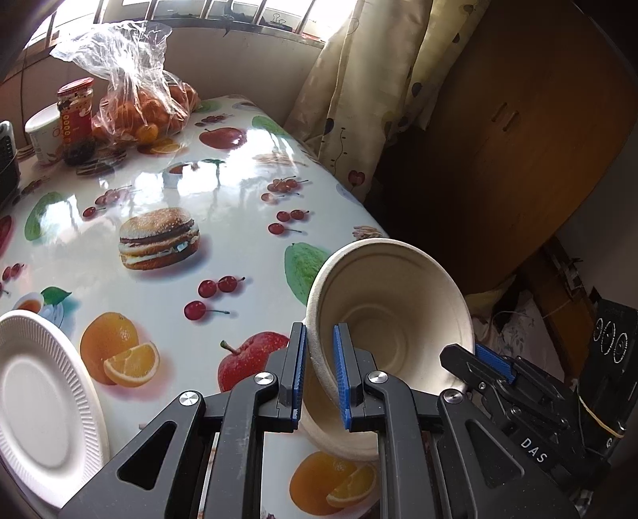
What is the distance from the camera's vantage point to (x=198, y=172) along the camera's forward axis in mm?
302

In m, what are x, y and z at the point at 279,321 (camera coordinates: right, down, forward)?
(-0.036, 0.051, 0.227)

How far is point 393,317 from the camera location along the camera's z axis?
19.2 centimetres

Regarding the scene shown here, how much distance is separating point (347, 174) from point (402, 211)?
0.49m

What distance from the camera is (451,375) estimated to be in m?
0.14

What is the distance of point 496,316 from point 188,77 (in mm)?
1397

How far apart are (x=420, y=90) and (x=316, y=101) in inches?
16.00

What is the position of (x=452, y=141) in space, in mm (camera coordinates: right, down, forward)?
(512, -479, 735)

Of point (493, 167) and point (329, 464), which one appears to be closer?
point (329, 464)

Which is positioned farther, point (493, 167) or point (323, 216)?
point (493, 167)

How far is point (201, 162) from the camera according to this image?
31.7 centimetres

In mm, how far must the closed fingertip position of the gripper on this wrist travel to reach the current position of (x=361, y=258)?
62

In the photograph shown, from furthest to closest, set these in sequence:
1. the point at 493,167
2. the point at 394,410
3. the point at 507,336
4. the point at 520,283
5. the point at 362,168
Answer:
the point at 520,283 → the point at 507,336 → the point at 493,167 → the point at 362,168 → the point at 394,410

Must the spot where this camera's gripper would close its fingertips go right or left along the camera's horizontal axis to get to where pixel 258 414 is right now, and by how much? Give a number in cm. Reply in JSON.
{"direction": "left", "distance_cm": 1.8}

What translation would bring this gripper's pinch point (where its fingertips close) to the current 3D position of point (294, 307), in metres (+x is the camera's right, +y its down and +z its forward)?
(-0.022, 0.004, 0.113)

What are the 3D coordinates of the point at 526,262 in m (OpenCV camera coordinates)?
(0.788, -0.024, 0.675)

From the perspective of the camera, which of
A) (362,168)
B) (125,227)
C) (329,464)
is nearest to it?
(329,464)

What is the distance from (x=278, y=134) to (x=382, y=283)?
1.264 ft

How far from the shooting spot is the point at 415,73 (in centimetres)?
59.2

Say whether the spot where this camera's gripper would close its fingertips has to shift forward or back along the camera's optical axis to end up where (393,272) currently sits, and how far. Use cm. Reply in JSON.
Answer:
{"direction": "forward", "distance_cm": 4.9}

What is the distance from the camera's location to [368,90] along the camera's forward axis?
43.7 centimetres

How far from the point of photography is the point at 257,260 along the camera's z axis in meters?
0.26

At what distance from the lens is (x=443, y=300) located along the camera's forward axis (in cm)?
17.4

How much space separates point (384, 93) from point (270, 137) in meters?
0.28

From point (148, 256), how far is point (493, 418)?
0.31m

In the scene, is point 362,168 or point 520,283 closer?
point 362,168

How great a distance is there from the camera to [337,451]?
0.12 metres
